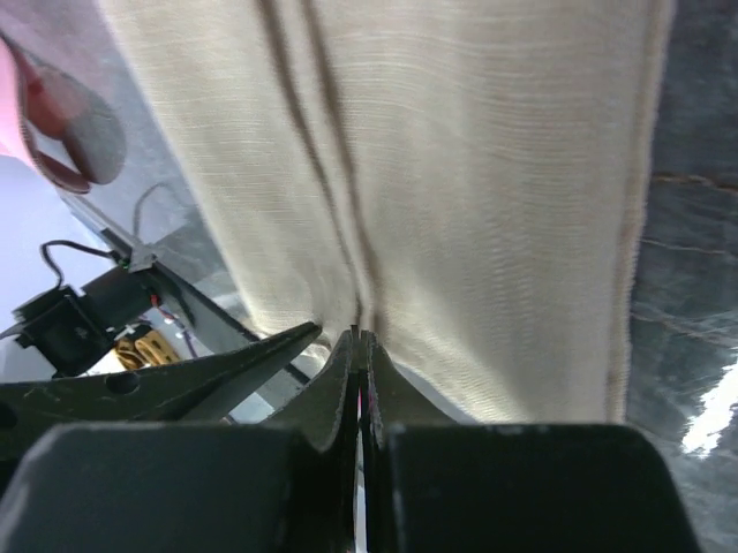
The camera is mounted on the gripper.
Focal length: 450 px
nearest pick (the spot at pixel (x=16, y=250), the spot at pixel (x=197, y=275)):
The spot at pixel (x=197, y=275)
nearest pick (the spot at pixel (x=477, y=401), the spot at pixel (x=361, y=146)):
The spot at pixel (x=361, y=146)
nearest pick (the spot at pixel (x=427, y=251), the spot at pixel (x=541, y=116)):
The spot at pixel (x=541, y=116)
